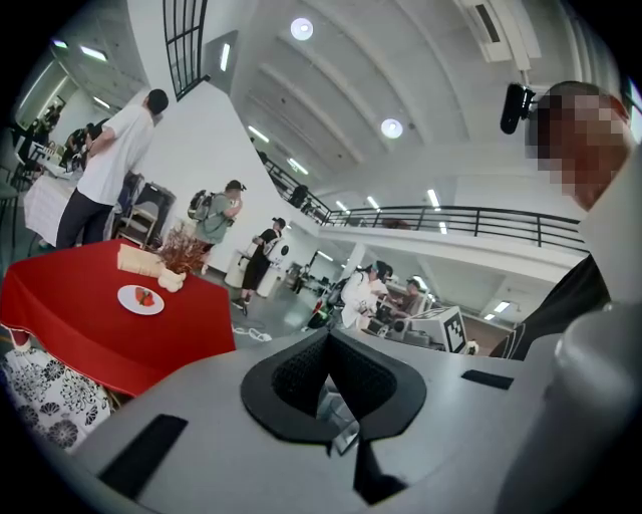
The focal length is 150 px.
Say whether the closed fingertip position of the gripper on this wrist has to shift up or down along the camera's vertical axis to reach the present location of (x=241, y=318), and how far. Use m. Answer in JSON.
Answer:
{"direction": "down", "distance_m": 0.888}

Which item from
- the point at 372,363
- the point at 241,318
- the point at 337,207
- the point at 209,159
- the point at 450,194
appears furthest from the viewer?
the point at 337,207

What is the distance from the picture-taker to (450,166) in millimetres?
3094

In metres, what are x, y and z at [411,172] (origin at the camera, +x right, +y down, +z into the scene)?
(2.707, -2.591, 4.013)

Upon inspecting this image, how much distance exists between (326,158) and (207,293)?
5999 millimetres

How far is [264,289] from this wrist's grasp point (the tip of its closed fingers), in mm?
3545

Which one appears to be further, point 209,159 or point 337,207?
point 337,207

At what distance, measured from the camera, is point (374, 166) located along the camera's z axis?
15.868ft

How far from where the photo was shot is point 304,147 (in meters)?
4.81

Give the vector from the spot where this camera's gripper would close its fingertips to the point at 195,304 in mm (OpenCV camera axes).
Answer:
(-524, 144, 372)

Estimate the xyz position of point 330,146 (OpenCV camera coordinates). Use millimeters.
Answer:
(205, -3890, 4728)

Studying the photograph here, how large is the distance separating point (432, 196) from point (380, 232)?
6.708 feet

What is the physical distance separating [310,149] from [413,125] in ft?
11.49

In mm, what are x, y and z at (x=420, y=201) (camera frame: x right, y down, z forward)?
(2913, -1641, 4029)

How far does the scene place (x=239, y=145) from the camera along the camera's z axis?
8.821 ft

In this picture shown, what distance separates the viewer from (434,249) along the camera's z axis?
8.758 feet

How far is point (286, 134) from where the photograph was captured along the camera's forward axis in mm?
4425

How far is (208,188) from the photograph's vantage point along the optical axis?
2.46 m

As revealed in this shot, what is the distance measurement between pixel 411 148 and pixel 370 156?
1451 millimetres

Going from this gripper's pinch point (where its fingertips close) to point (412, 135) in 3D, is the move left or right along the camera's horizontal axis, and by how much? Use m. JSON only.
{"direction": "right", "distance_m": 2.534}

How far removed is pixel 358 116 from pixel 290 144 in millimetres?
2523

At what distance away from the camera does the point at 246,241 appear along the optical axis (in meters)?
3.10

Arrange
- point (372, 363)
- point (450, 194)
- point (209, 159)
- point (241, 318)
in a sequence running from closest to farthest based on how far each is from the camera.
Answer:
point (372, 363)
point (241, 318)
point (209, 159)
point (450, 194)

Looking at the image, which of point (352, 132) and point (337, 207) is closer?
point (352, 132)

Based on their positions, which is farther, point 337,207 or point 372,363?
point 337,207

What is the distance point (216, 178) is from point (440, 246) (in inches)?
186.52

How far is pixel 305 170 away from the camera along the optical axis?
548.1 cm
